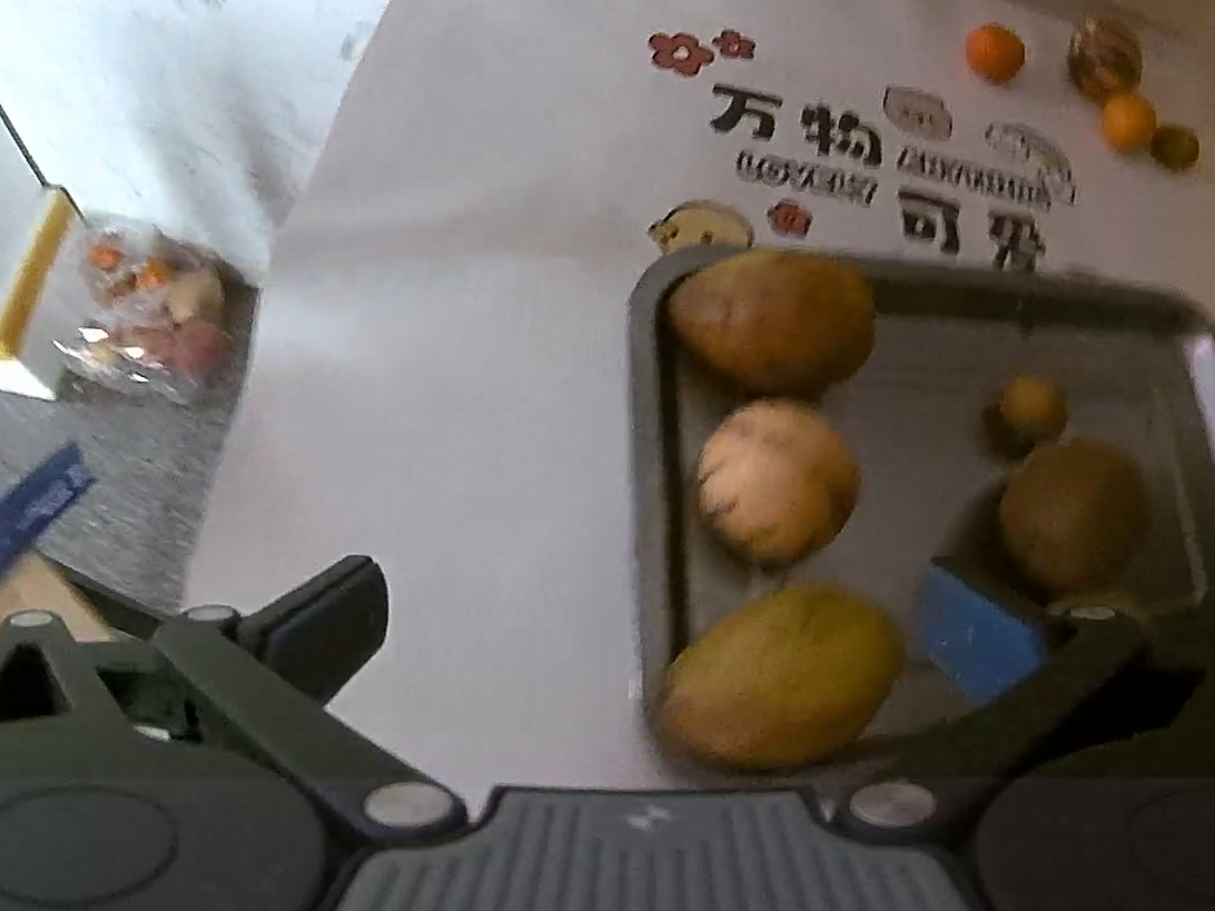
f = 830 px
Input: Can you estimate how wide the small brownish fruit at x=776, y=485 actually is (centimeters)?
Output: Around 5.0 centimeters across.
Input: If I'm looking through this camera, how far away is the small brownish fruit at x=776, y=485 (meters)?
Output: Looks like 0.246 meters.
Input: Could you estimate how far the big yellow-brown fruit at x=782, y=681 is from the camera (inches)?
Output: The big yellow-brown fruit at x=782, y=681 sits about 8.4 inches away.
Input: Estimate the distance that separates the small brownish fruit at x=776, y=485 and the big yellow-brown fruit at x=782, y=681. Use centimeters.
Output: Somewhere around 6.0 centimeters.
